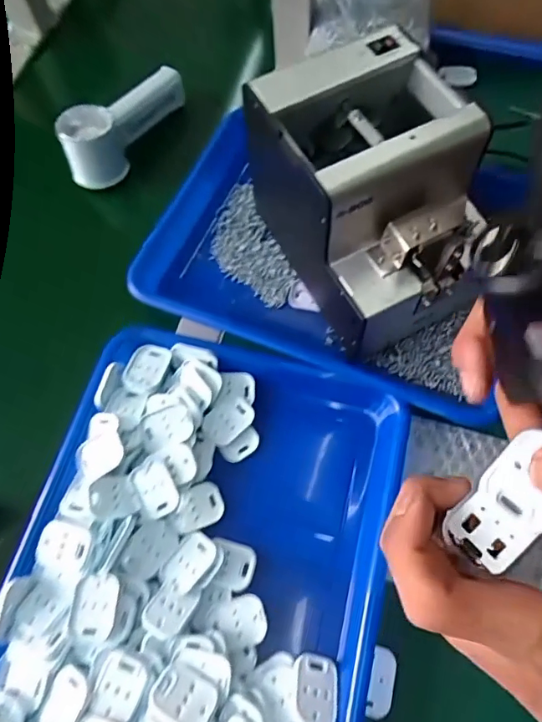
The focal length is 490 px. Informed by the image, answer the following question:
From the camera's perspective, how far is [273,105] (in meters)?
0.331

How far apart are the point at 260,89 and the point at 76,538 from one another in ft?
1.093

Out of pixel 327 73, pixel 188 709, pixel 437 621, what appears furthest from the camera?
pixel 327 73

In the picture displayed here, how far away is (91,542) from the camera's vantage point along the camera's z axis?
34.0 centimetres

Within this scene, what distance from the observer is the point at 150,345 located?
408 mm

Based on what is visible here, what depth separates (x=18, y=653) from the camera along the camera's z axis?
31.8cm

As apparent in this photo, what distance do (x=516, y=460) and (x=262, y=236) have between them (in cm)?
33.0

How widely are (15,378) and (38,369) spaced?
0.122 feet

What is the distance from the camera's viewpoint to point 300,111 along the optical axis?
0.339 meters

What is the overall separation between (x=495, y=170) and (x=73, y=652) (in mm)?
526

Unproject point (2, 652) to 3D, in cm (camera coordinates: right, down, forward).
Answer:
(-17.6, 19.1, 32.3)

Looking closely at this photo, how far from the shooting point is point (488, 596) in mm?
183

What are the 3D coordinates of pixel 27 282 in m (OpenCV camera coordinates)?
(-0.378, -0.121, 0.762)

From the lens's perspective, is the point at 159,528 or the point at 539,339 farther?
the point at 159,528

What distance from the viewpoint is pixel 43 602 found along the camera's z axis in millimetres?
333

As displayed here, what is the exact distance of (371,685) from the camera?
0.330 metres

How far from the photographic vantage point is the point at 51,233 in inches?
28.91

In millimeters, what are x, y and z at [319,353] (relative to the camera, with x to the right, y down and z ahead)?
(39, -6, 396)

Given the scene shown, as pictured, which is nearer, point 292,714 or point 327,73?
point 292,714

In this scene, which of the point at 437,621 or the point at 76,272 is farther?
the point at 76,272

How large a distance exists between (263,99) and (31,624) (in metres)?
0.381

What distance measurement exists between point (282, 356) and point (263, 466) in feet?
0.291

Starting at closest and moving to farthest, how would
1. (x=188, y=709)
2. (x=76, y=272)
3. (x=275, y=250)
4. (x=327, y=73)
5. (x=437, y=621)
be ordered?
(x=437, y=621)
(x=188, y=709)
(x=327, y=73)
(x=275, y=250)
(x=76, y=272)
